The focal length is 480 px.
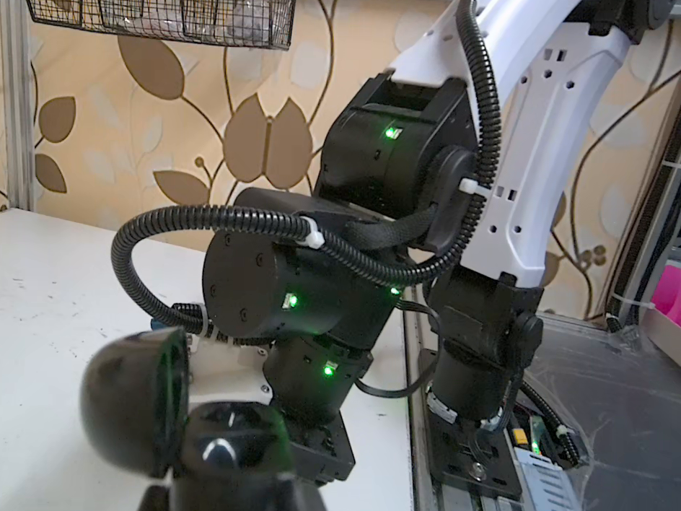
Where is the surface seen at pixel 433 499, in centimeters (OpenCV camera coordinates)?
(6.8, 18.1, 41.8)

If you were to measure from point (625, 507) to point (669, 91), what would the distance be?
0.50 m

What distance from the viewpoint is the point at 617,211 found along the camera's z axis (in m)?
0.77

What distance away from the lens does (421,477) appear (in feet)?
1.44

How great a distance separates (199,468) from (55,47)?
36.19 inches

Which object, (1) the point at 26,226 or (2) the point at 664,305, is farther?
(2) the point at 664,305

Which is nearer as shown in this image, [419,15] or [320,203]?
[320,203]

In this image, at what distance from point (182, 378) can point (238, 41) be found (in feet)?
1.98

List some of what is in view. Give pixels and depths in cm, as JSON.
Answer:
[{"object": "black charging case", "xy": [215, 480], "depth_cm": 6.8}]

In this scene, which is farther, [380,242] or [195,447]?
[380,242]

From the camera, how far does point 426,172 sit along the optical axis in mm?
271

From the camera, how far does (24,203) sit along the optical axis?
32.32 inches

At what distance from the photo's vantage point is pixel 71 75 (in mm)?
770

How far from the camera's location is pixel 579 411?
0.58 metres

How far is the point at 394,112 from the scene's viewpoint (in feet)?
0.94

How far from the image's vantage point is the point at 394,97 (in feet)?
1.01

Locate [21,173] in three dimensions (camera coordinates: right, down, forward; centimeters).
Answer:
(-60.2, -14.5, 80.2)

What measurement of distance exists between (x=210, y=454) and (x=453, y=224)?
22.0 cm
